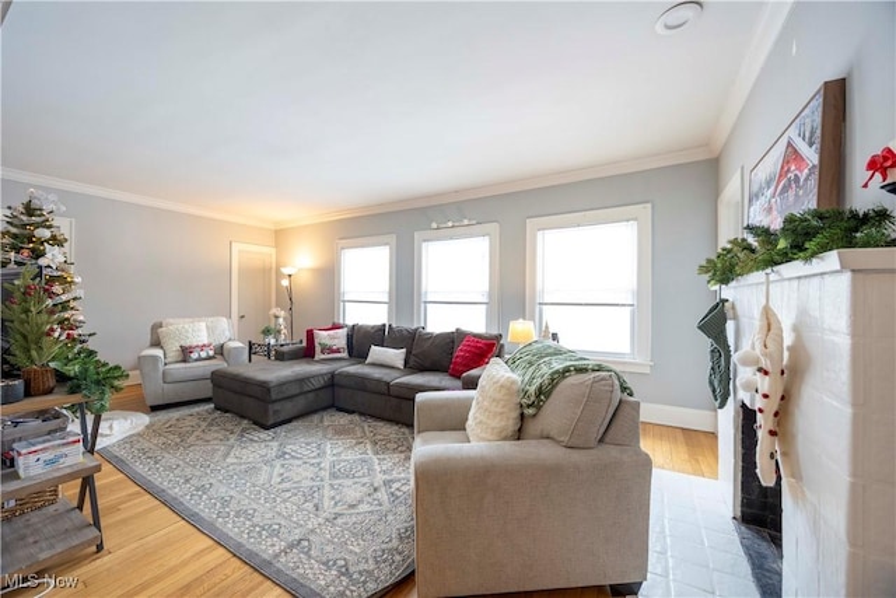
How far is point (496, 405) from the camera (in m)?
1.623
